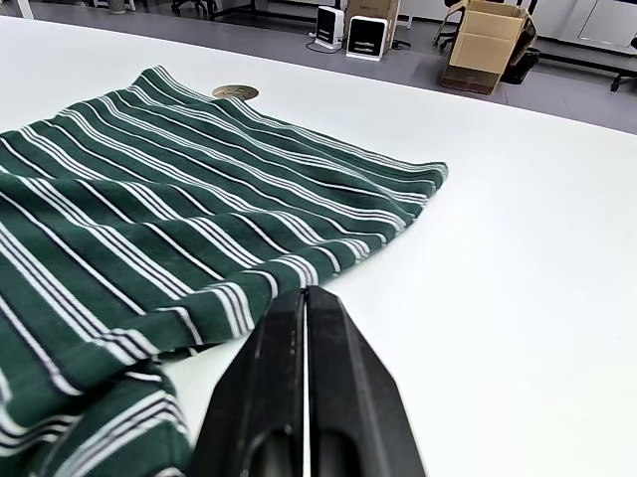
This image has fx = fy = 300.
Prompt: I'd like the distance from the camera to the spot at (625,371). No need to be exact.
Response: 16 centimeters

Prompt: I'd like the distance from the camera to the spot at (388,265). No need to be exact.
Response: 20 centimeters

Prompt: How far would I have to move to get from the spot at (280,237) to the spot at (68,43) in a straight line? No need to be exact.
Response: 56 centimeters

